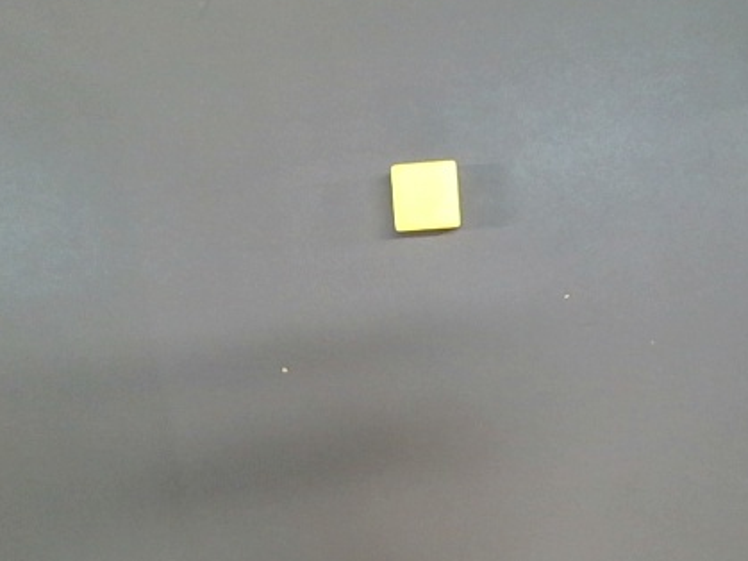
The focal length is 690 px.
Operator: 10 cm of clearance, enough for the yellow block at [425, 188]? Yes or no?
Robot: yes
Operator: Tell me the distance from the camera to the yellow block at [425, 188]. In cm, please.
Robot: 52.3 cm
